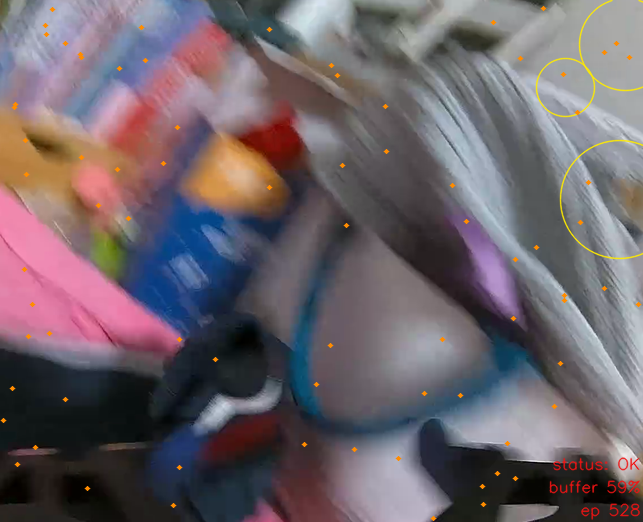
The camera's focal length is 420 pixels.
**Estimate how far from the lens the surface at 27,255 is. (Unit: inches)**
11 inches

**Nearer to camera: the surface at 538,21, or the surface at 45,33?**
the surface at 45,33

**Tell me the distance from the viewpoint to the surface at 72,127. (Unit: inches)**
17 inches

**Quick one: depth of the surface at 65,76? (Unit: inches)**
16 inches

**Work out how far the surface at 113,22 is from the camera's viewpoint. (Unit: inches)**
16 inches

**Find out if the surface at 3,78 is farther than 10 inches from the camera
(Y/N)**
Y

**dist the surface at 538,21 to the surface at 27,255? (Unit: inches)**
24 inches

